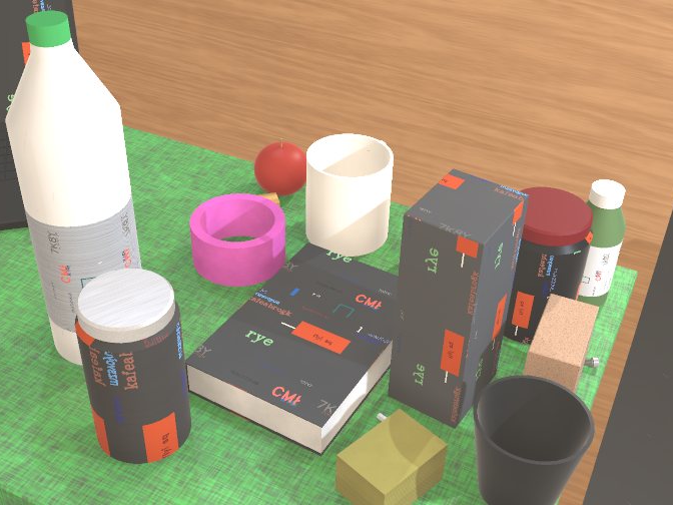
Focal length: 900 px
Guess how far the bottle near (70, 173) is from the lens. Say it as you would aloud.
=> Sixty-eight centimetres
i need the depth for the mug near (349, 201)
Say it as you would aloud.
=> Ninety centimetres
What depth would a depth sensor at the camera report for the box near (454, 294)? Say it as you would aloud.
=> Sixty-eight centimetres
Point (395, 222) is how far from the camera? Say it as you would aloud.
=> One hundred centimetres
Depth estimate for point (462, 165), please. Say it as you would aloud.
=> One hundred thirty-six centimetres
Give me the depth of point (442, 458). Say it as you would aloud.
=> Seventy centimetres
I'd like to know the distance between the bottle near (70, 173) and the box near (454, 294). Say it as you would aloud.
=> Thirty-one centimetres
